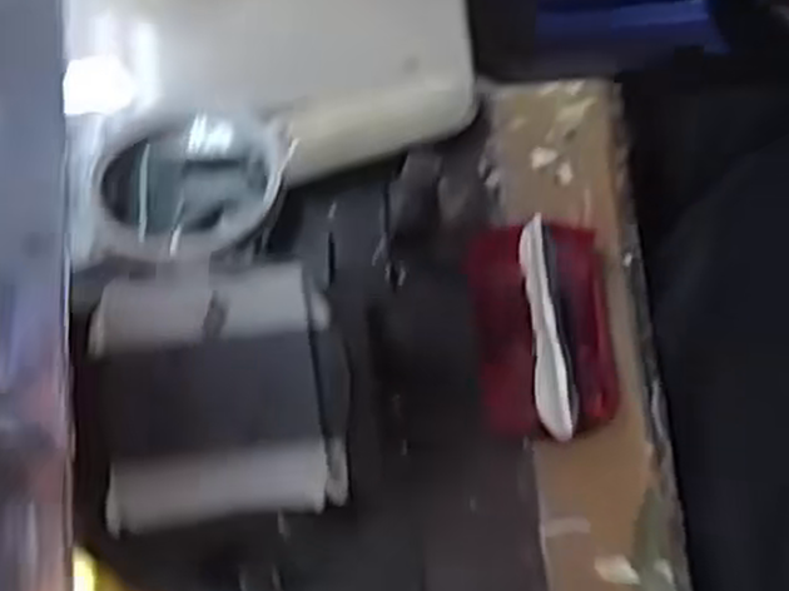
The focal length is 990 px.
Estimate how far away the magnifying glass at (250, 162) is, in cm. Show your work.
Endpoints: (73, 155), (473, 121)
Actual size: about 16.6 cm
Size in the image = sqrt((473 - 73)^2 + (155 - 121)^2) = 401 px
Distance from the camera = focal length * actual size / size in the image = 990 * 16.6 / 401 = 41.0 cm
